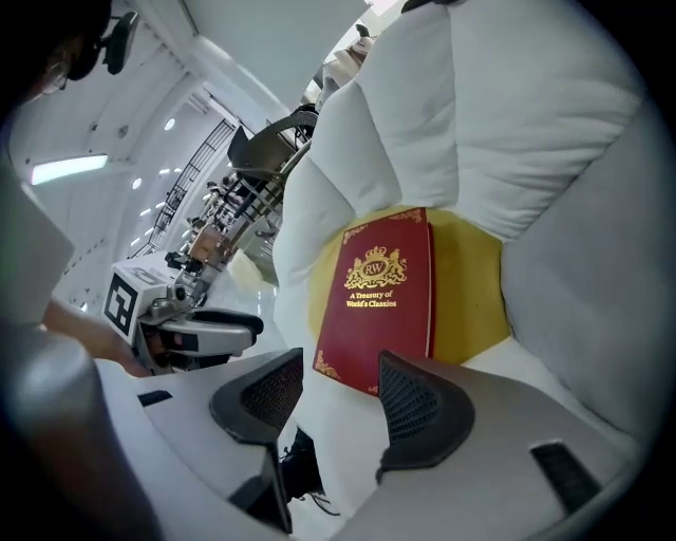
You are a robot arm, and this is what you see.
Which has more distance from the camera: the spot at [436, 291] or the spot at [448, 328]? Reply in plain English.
The spot at [436, 291] lies farther out.

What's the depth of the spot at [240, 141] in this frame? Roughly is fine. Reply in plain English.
It's roughly 112 cm from the lens.

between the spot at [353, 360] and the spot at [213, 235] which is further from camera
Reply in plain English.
The spot at [213, 235] is deeper.

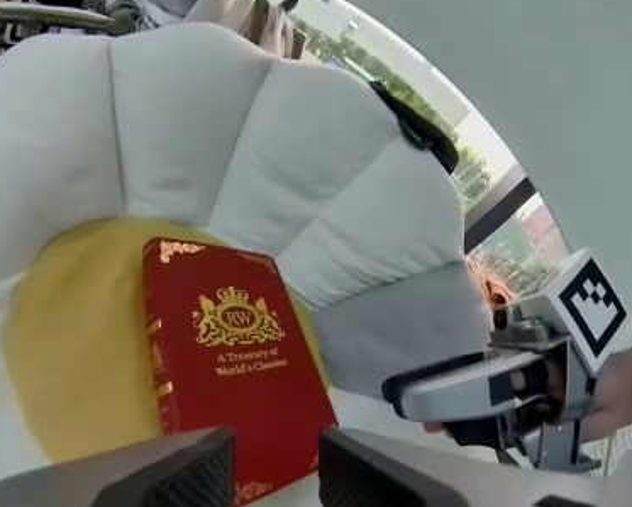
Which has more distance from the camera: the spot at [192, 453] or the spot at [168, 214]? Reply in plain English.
The spot at [168, 214] lies farther out.

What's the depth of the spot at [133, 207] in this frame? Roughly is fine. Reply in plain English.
It's roughly 31 cm from the lens.

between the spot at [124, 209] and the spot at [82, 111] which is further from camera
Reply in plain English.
The spot at [124, 209] is deeper.

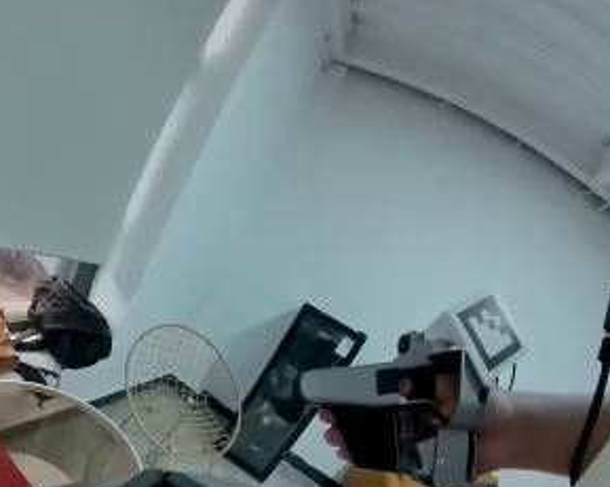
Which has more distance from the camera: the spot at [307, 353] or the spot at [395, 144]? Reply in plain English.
The spot at [395, 144] lies farther out.

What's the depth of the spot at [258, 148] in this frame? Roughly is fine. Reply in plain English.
It's roughly 198 cm from the lens.

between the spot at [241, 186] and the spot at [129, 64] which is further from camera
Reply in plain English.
The spot at [241, 186] is deeper.

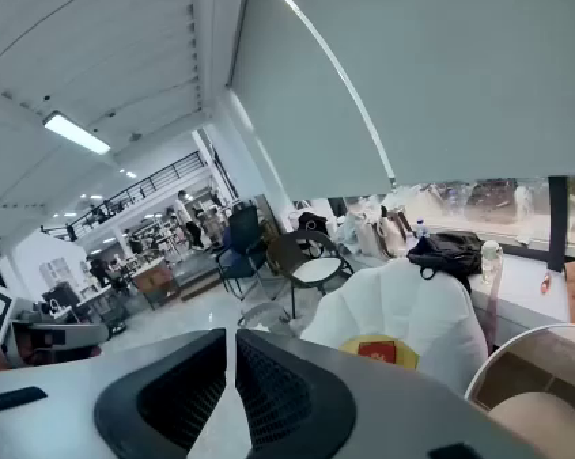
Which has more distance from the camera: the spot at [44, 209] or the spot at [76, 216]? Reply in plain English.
The spot at [76, 216] lies farther out.

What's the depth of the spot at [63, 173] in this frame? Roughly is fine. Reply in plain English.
It's roughly 194 cm from the lens.

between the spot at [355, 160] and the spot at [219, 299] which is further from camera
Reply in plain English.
The spot at [219, 299] is deeper.

